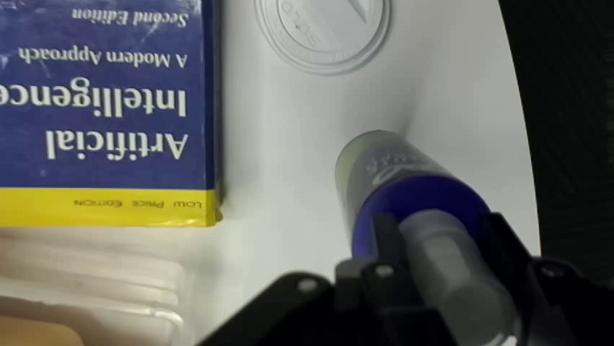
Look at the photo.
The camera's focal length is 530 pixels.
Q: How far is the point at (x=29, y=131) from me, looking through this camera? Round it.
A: around 32 cm
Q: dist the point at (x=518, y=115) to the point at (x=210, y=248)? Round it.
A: around 24 cm
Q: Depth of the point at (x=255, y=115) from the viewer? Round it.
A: around 37 cm
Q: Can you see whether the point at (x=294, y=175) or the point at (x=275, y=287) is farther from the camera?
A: the point at (x=294, y=175)
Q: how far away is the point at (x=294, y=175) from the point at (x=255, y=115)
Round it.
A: around 5 cm
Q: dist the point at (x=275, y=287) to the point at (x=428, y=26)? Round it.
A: around 29 cm
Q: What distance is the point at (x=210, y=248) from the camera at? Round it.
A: around 38 cm
